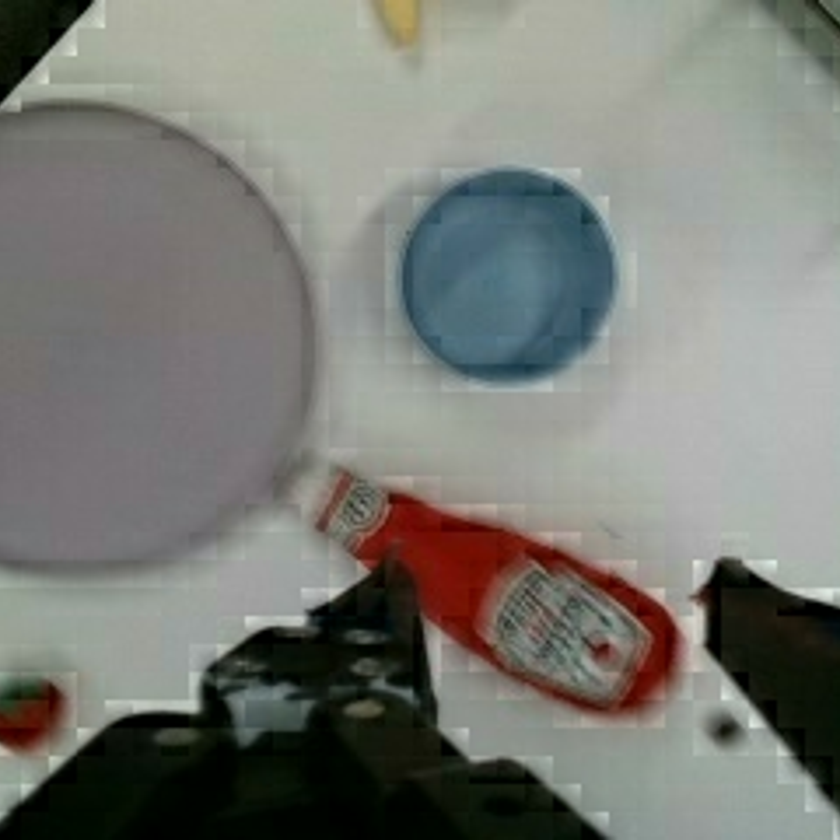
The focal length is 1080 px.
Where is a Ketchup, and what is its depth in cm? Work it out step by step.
Position in the image: (572, 631)
Endpoints: (296, 491), (665, 676)
Size in the image = sqrt((665 - 296)**2 + (676 - 491)**2) = 413 px
Physical size ~ 20.8 cm
Distance = focal length * physical size / size in the image = 1080 * 20.8 / 413 = 54.4 cm
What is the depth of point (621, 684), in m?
0.518
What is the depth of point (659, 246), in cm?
58.8
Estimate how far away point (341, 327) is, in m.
0.580
